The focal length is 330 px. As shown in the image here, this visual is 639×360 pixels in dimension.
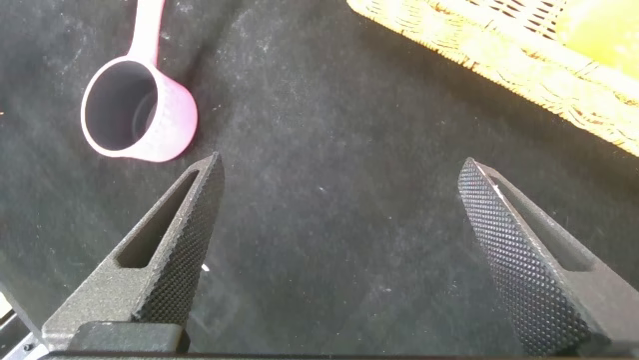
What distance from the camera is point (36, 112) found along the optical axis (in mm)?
383

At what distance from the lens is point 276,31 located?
29.8cm

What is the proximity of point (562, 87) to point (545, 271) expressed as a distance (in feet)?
0.546

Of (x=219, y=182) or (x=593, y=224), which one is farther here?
(x=593, y=224)

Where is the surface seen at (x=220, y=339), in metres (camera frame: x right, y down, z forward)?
(-0.087, 0.140, 0.291)

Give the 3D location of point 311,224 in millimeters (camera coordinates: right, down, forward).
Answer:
(-5, 35, 274)

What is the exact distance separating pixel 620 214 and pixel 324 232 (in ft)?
0.665

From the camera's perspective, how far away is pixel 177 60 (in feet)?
1.083

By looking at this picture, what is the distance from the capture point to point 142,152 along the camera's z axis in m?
0.278

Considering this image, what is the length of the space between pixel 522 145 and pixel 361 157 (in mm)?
116

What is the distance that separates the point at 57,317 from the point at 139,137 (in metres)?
0.309

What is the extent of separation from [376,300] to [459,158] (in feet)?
0.413

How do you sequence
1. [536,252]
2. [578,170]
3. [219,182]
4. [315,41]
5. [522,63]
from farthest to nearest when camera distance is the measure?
[315,41]
[578,170]
[522,63]
[219,182]
[536,252]

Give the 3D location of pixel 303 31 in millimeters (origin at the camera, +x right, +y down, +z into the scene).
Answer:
(-13, -136, 290)

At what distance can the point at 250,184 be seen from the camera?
293 mm

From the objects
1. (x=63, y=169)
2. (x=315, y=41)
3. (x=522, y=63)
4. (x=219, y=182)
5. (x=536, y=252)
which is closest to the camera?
(x=536, y=252)

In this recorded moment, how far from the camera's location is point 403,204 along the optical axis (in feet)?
0.829

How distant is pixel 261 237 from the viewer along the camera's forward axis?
0.940 feet

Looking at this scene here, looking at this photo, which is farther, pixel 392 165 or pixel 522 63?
pixel 392 165

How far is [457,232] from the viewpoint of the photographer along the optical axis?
0.240 m

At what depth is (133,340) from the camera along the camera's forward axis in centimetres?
6.1

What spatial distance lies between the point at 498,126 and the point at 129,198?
0.345m

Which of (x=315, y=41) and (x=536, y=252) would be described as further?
(x=315, y=41)
